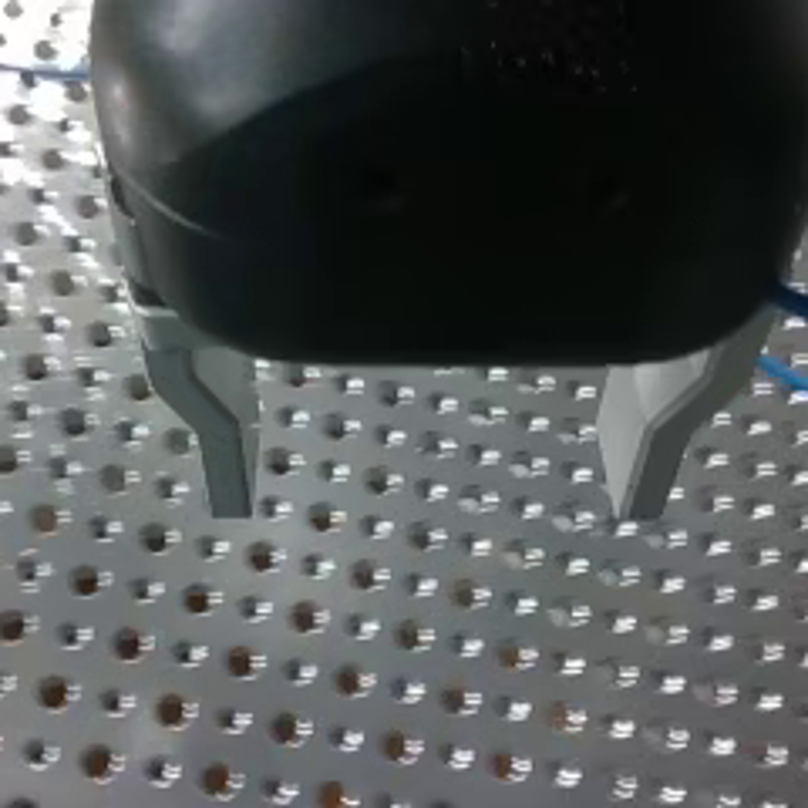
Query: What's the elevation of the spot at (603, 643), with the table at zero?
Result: ~0 mm
